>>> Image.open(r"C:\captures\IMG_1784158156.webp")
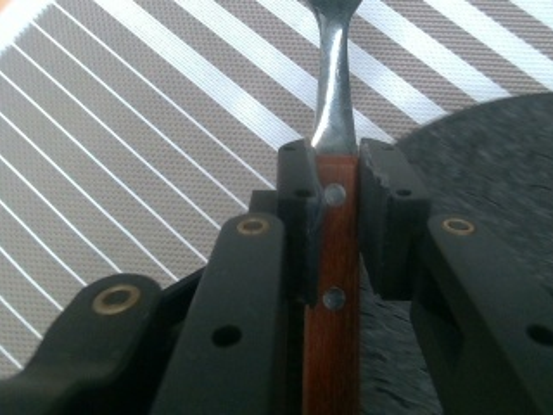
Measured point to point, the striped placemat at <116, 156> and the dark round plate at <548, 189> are 16 cm apart.
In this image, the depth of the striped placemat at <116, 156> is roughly 16 cm.
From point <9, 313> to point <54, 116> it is 8 cm.
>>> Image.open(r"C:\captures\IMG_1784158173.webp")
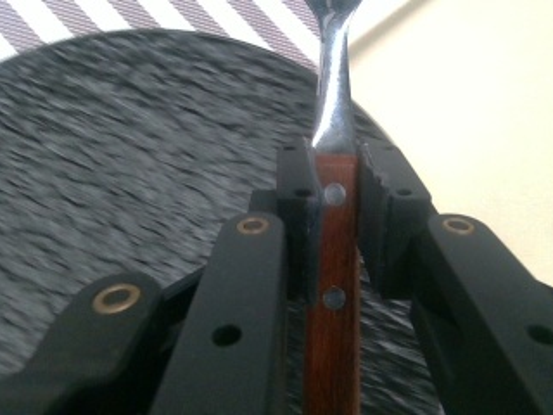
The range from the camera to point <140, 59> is 15 cm.
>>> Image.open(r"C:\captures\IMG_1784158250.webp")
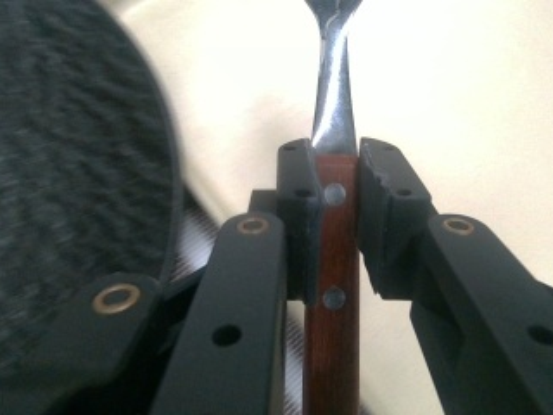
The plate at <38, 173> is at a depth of 14 cm.
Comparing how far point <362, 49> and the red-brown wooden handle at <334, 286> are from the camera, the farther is point <362, 49>.
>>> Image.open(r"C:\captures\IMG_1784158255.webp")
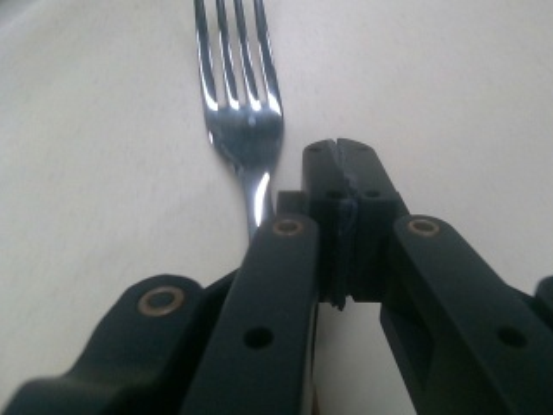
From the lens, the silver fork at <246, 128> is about 12 cm away.
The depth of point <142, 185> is 12 cm.
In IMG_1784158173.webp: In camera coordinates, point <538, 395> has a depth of 4 cm.
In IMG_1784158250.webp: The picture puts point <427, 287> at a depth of 8 cm.
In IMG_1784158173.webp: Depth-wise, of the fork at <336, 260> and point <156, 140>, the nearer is the fork at <336, 260>.
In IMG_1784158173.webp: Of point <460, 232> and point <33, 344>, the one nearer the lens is point <460, 232>.
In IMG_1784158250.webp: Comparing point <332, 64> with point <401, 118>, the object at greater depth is point <401, 118>.
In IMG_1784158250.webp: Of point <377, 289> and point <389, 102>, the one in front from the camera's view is point <377, 289>.
